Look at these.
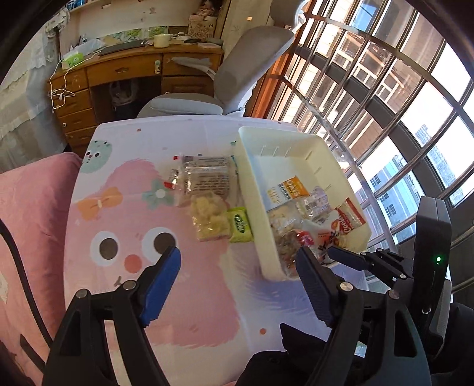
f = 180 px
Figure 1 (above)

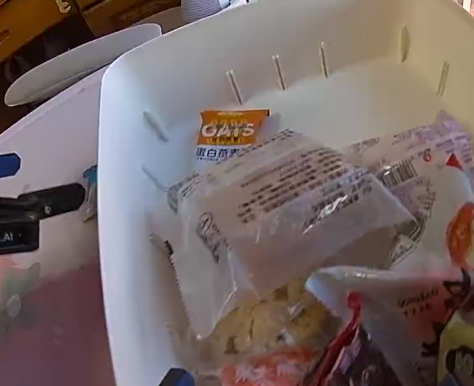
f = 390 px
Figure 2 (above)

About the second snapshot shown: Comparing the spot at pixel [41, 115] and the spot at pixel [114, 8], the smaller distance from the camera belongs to the spot at pixel [41, 115].
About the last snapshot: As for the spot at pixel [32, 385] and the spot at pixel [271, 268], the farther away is the spot at pixel [32, 385].
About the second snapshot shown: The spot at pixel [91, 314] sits 264 millimetres from the camera.
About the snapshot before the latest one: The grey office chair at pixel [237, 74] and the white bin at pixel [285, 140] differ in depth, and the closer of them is the white bin.
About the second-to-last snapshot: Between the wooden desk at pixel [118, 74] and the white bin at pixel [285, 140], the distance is 1038 millimetres.
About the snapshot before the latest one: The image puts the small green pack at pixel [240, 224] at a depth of 336 millimetres.
